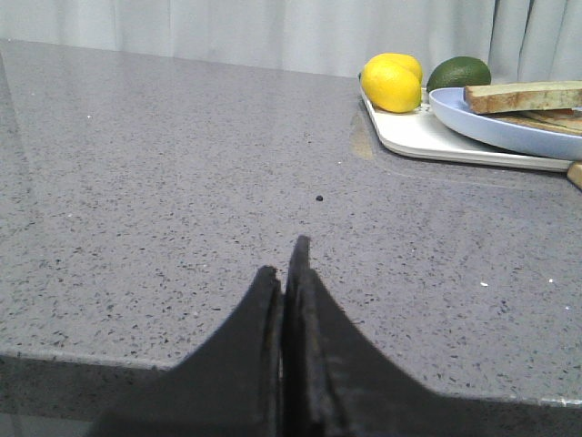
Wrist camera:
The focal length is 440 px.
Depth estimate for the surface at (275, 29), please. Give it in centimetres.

73.2 centimetres.

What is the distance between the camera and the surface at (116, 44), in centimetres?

74.1 centimetres.

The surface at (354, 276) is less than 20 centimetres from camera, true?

No.

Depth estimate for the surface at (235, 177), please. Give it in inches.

14.0 inches.

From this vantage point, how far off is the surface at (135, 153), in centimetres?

38.1 centimetres.

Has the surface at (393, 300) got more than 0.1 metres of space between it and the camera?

Yes.

